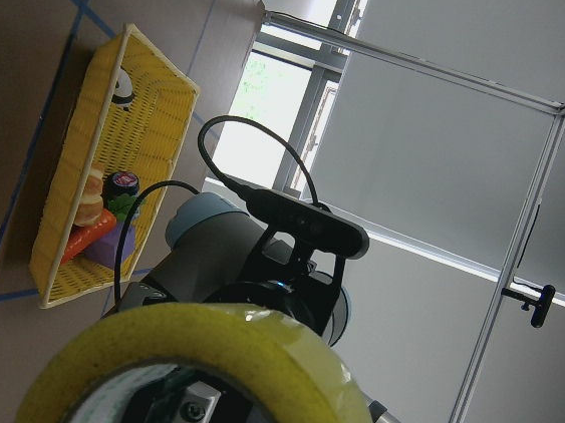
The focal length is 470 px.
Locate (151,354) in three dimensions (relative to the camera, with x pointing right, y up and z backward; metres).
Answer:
(-0.039, -0.042, -0.137)

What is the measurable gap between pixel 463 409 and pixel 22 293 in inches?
46.85

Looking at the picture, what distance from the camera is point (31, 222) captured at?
0.65 metres

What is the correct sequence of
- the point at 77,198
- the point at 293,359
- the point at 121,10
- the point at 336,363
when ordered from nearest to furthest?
the point at 293,359, the point at 336,363, the point at 77,198, the point at 121,10

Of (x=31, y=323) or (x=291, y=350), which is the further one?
(x=31, y=323)

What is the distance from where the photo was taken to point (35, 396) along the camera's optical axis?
14.6cm

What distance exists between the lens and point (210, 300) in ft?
1.07

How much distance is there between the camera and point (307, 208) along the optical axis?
0.33 metres

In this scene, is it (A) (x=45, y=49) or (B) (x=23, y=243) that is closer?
(A) (x=45, y=49)

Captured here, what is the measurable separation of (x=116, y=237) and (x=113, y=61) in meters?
0.31

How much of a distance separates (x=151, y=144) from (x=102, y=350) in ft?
2.58

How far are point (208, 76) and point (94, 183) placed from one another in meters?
0.53

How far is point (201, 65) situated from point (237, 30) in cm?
21.7

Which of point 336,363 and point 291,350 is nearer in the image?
point 291,350

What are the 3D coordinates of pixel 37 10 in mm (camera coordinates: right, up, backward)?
(-275, 226, -533)

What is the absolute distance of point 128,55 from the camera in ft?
2.33

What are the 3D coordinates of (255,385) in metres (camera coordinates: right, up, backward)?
(-0.008, -0.049, -0.130)

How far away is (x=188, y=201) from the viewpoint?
18.24 inches

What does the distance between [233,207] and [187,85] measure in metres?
0.46

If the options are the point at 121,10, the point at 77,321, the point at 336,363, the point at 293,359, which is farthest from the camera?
the point at 77,321

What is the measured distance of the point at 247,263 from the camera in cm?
36.4

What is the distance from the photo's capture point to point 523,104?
1.35 metres

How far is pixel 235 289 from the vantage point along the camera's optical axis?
0.32 m
